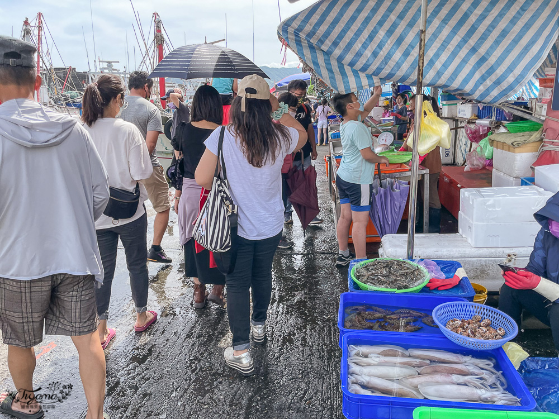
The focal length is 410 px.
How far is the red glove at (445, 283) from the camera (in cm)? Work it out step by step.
Endpoints: (425, 285), (460, 279)
Physical size: about 24.3 cm
Apparent size = sqrt((460 - 425)^2 + (285 - 279)^2) = 36 px
Distance from the camera = focal length * physical size / apparent size = 410 * 24.3 / 36 = 276.8 cm
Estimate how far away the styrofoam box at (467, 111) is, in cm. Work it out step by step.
Endpoints: (456, 110), (477, 110)
Physical size: about 37.8 cm
Apparent size = 477 - 456 = 21 px
Distance from the camera = focal length * physical size / apparent size = 410 * 37.8 / 21 = 738.0 cm
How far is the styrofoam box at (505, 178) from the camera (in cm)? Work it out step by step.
Endpoints: (491, 178), (520, 178)
Physical size: about 34.9 cm
Apparent size = 520 - 491 = 29 px
Distance from the camera = focal length * physical size / apparent size = 410 * 34.9 / 29 = 493.4 cm
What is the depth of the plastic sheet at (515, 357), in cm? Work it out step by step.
Endpoints: (503, 344), (518, 368)
Physical size: about 16.3 cm
Apparent size = sqrt((518 - 503)^2 + (368 - 344)^2) = 28 px
Distance from the camera = focal length * physical size / apparent size = 410 * 16.3 / 28 = 238.7 cm
